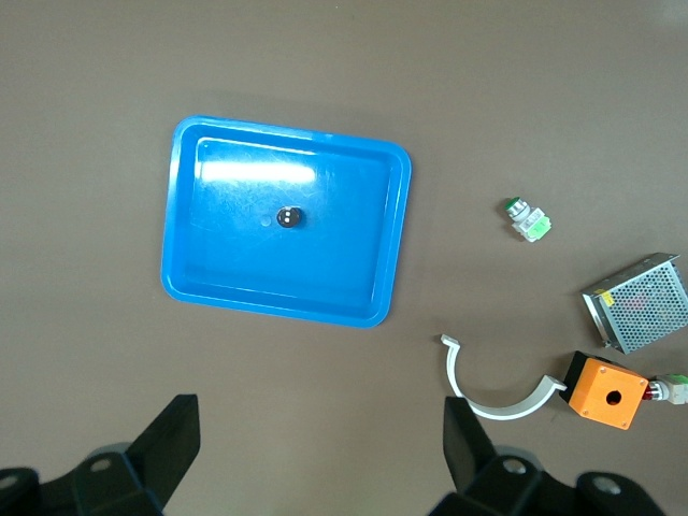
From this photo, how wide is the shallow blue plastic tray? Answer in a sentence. My estimate is 334 mm.
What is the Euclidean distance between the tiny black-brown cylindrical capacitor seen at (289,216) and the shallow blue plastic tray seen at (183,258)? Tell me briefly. Roughly 182 mm.
